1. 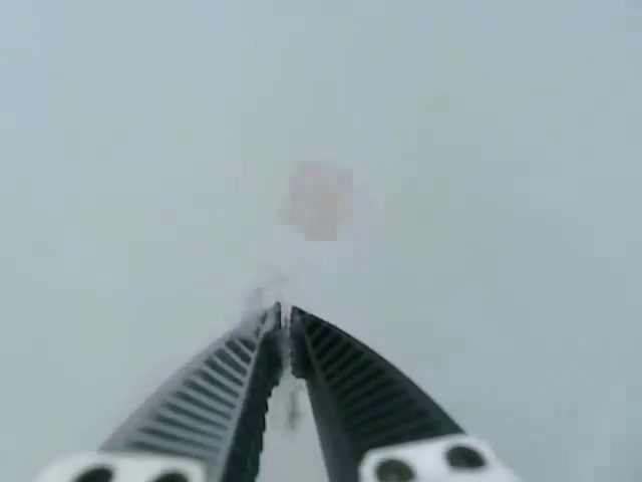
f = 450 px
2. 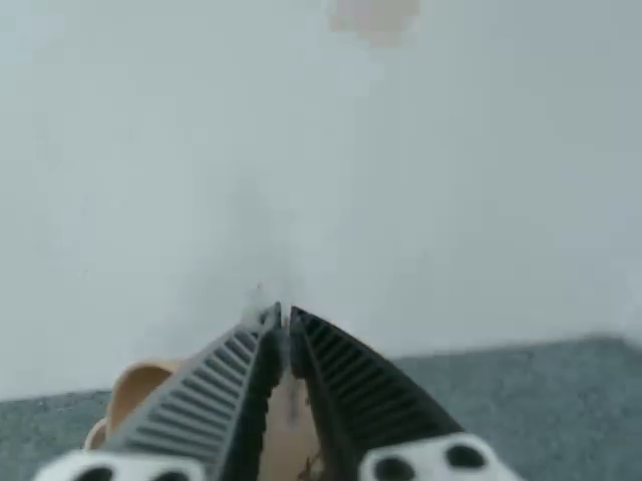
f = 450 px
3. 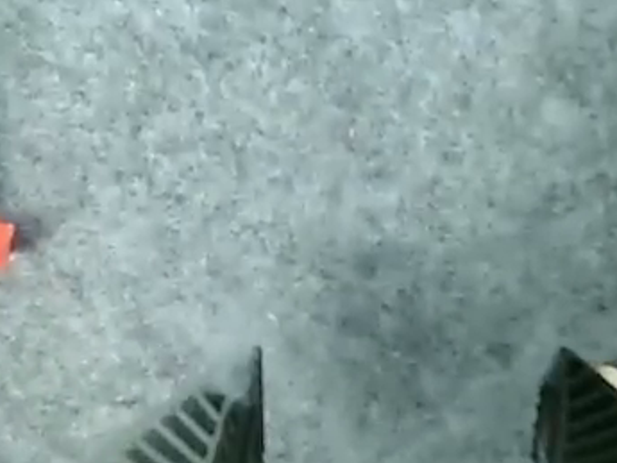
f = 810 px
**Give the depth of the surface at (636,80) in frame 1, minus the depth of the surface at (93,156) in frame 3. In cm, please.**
17.6 cm.

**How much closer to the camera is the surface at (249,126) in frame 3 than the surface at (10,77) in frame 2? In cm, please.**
11.8 cm.

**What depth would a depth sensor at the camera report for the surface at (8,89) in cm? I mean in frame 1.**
Approximately 23.8 cm.

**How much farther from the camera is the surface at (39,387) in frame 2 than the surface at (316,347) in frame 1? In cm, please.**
26.7 cm.

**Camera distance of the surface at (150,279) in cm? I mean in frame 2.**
Approximately 35.3 cm.

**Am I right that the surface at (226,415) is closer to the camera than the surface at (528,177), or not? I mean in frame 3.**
Yes.

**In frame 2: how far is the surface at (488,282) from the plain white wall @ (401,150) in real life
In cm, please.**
Approximately 20.5 cm.

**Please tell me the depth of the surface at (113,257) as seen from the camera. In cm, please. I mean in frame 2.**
Approximately 33.3 cm.

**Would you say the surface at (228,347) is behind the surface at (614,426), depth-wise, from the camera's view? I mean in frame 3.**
Yes.

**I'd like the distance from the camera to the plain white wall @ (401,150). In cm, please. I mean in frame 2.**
Approximately 35.9 cm.

